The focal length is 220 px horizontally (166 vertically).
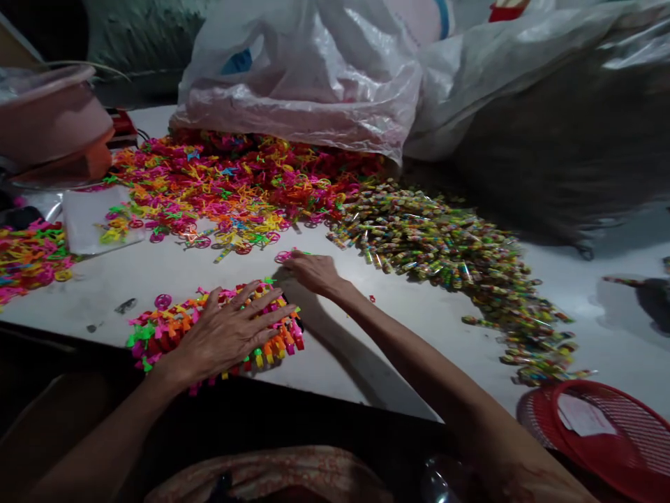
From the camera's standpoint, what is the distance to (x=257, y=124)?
46.6 centimetres

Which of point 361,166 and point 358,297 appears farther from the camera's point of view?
point 361,166

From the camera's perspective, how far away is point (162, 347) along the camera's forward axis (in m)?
0.232

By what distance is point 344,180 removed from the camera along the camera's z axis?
561 millimetres

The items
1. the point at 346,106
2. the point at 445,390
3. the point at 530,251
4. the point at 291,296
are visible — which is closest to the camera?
the point at 445,390

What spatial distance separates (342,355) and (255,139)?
2.200ft

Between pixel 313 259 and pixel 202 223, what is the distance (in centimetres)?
29.6

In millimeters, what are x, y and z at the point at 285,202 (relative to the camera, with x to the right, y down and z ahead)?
(-118, -157, 526)

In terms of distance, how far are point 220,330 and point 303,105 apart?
559 mm

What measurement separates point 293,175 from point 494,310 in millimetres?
507

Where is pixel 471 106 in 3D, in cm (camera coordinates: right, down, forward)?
(23.0, -34.2, 48.5)

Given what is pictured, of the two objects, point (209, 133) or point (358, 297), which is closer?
point (358, 297)

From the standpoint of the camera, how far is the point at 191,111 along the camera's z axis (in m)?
0.481

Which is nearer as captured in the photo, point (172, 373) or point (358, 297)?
point (172, 373)

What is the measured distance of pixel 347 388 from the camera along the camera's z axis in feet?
1.109

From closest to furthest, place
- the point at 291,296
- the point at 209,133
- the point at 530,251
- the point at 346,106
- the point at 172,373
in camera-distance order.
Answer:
the point at 172,373 → the point at 291,296 → the point at 346,106 → the point at 209,133 → the point at 530,251

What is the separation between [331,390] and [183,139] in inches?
32.56

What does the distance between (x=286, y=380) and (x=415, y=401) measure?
0.183 meters

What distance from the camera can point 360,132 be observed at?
1.582 feet

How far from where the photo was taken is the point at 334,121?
18.21 inches

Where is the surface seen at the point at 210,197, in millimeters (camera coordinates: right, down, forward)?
(-306, -182, 495)

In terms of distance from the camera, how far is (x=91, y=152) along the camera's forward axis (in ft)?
1.295

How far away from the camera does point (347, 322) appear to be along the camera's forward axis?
1.297 ft
